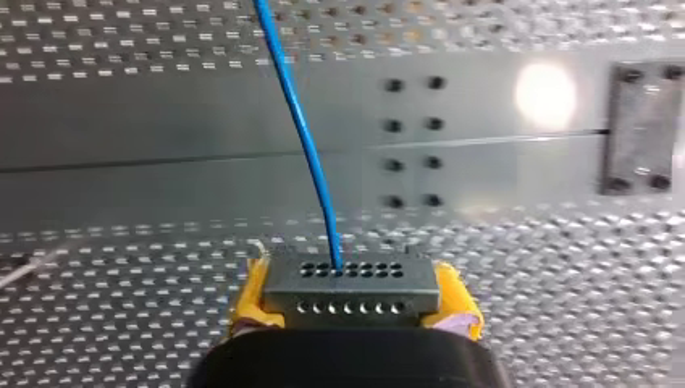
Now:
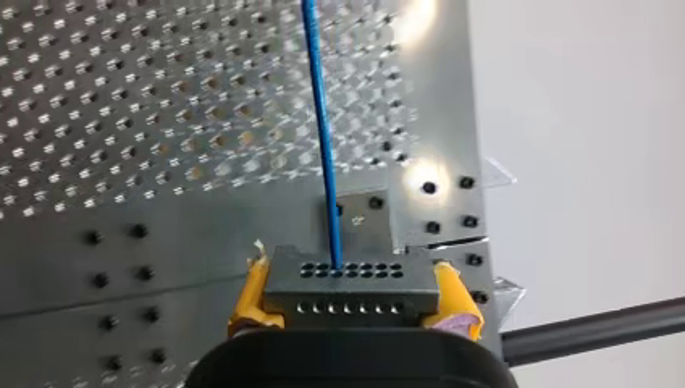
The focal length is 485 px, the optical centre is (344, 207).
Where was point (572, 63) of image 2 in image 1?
out of view
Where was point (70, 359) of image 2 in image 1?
[356, 195]
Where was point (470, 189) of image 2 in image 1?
out of view
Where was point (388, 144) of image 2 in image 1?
out of view
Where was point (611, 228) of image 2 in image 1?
out of view
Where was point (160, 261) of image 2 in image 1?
[446, 113]
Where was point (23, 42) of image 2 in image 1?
out of view
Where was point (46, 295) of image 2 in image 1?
[343, 135]
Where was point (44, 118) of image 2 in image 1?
out of view
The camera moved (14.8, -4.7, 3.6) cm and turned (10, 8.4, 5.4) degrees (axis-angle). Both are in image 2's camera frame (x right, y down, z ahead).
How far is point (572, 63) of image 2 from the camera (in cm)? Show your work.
Match in image 1: out of view, so can't triangulate
Depth: about 39.5 cm
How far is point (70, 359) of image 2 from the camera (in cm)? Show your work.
Match in image 1: (356, 195)
Lens distortion: small
Corrected for the turn = (356, 195) rotated by (-10, -8.4, -5.4) degrees = (287, 283)
Disparity in x = 287 - 70 = 217 px
Pixels from centre = 287 - 344 = -57 px
Depth = (focal length * move right - pixels from centre * move ahead) / disparity = (485 * 14.8 - (-57) * 3.6) / 217 = (7178 - (-205.2)) / 217 = 7383.2 / 217 = 34.0 cm
